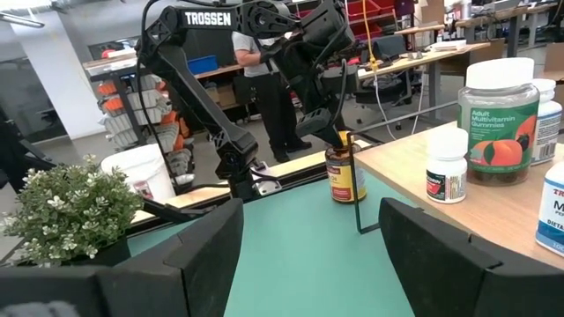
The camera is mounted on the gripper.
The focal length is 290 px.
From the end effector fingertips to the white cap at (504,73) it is 10 in.
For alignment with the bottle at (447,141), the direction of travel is right.
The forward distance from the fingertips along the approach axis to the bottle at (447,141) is 6 in.
